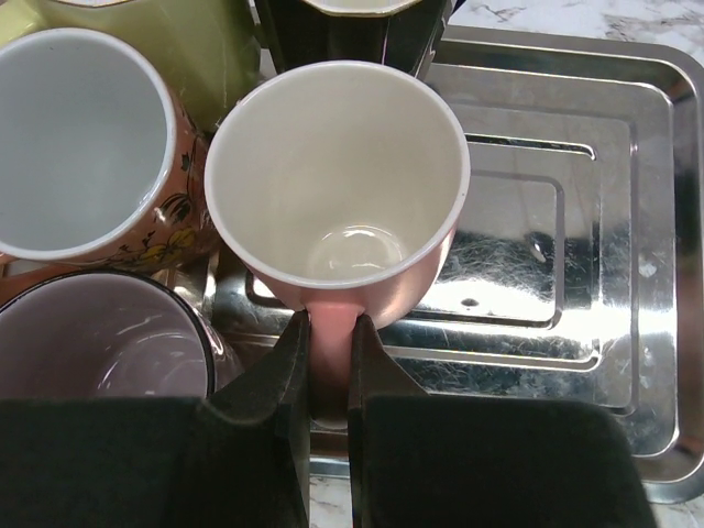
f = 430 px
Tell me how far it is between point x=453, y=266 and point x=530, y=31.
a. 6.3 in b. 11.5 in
a. 6.3 in
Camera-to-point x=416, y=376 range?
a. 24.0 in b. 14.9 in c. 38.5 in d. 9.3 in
d. 9.3 in
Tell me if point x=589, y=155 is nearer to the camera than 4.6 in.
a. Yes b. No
b. No
